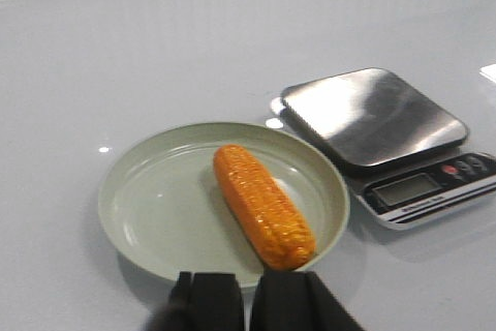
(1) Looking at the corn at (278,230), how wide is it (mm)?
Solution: About 39 millimeters
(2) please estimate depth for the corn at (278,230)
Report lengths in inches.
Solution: About 13.8 inches
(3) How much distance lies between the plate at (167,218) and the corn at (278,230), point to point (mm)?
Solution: About 102 millimeters
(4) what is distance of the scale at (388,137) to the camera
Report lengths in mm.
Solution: About 452 millimeters
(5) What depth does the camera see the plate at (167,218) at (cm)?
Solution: About 40.6 centimeters
